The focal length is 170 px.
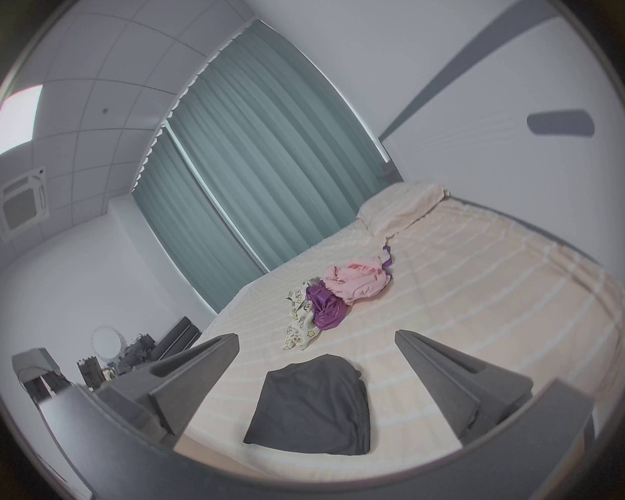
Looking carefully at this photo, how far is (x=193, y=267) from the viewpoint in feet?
7.864

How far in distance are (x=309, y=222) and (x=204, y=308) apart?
7.790 feet

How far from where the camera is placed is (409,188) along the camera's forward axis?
2.791ft

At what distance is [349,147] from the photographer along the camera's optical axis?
1462 mm

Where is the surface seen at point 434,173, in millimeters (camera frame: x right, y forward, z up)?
(572, 667, 361)

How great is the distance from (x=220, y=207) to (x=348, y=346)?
208.4 cm

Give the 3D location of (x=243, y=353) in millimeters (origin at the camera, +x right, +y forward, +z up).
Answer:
(-314, 683, -470)

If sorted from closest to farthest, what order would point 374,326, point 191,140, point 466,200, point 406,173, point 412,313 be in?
point 412,313 → point 374,326 → point 466,200 → point 406,173 → point 191,140

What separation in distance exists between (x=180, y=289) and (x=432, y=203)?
10.889 feet

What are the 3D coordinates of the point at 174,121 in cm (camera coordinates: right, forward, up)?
(-181.3, 153.1, 168.2)

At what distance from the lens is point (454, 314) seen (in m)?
0.293

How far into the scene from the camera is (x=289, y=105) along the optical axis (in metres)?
1.370

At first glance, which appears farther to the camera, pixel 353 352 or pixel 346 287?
pixel 346 287

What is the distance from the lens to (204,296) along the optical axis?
2604mm

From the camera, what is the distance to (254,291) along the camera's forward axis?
1453 mm

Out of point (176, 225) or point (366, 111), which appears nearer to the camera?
point (366, 111)

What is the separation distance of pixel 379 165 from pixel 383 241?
3.632 ft

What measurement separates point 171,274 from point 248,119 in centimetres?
256.8

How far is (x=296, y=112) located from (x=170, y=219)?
2.290m

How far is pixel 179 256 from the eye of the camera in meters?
2.374

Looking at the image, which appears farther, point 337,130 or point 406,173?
point 337,130

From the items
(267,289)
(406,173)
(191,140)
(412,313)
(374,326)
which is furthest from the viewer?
(191,140)

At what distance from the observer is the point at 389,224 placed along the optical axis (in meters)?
0.763
